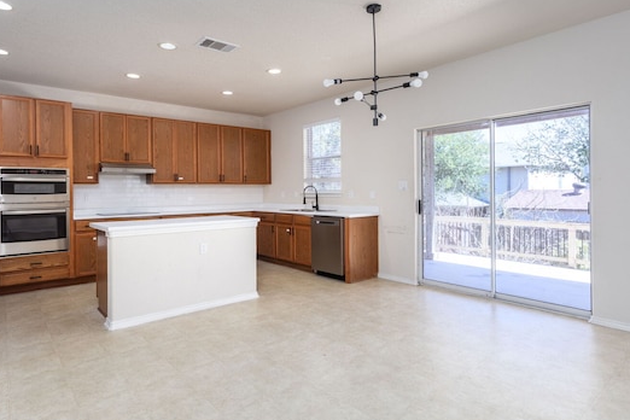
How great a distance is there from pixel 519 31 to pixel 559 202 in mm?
1665

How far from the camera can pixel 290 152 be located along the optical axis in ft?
22.4

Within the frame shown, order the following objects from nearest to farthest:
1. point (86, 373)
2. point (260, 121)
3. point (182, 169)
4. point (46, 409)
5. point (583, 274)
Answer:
point (46, 409) < point (86, 373) < point (583, 274) < point (182, 169) < point (260, 121)

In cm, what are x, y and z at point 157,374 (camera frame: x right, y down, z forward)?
(-104, 108, 249)

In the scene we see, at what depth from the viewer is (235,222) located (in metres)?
4.04

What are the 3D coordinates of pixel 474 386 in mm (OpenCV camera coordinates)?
(960, 1065, 2422)

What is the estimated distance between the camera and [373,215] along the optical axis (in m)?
5.29

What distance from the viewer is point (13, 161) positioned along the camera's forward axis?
14.1 feet

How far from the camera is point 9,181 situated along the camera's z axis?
4.23 metres

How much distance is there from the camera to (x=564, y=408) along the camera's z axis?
2.21 meters

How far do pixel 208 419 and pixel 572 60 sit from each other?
4130 millimetres

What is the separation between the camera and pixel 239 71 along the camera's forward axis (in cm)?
452

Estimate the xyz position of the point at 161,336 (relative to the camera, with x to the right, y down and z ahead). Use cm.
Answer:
(-128, 104, 314)

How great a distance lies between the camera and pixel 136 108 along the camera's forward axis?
5.83 metres

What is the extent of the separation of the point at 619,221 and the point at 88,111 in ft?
20.1

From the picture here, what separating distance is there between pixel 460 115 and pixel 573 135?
1.11 m

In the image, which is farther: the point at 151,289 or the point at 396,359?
the point at 151,289

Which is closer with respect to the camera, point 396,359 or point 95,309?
point 396,359

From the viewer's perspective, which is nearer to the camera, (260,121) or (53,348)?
(53,348)

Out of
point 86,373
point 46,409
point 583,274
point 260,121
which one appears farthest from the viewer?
point 260,121

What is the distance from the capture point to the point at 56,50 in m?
3.63

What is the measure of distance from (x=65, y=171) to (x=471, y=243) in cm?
504

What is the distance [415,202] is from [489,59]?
1.79m
